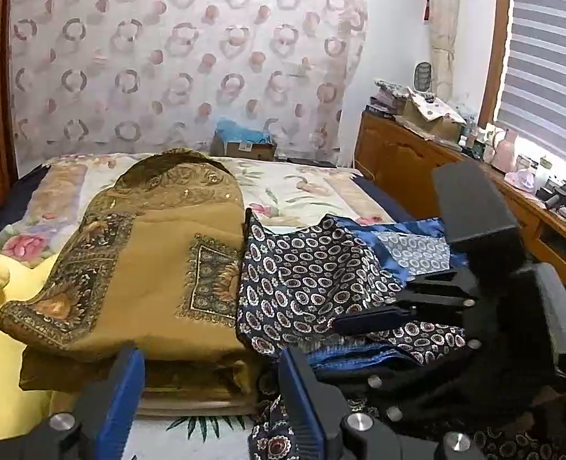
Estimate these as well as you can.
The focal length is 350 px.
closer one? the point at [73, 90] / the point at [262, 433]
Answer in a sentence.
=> The nearer to the camera, of the point at [73, 90] and the point at [262, 433], is the point at [262, 433].
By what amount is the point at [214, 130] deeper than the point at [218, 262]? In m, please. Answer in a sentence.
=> The camera's distance to the point at [214, 130] is greater than its distance to the point at [218, 262] by 1.76m.
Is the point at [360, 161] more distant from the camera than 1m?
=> Yes
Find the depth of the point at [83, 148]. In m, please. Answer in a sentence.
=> The z-distance from the camera to the point at [83, 148] is 1.78m.
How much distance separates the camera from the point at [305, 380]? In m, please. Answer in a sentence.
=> The distance between the lens and the point at [305, 380] is 0.09m.
